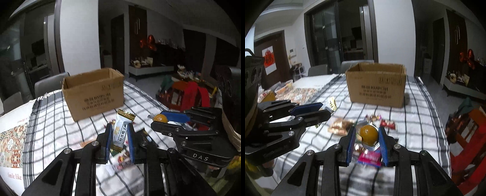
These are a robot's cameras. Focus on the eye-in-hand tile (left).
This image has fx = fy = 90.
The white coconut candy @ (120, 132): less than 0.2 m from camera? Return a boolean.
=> true
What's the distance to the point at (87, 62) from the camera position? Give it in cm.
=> Roughly 131.2 cm from the viewpoint.
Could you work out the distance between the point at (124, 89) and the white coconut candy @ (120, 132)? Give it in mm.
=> It's about 476 mm.
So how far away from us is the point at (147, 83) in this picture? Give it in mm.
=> Somewhere near 2409 mm.
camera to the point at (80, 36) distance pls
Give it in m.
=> I'd say 1.019 m.
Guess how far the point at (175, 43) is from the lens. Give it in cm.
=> 287.8 cm or so.
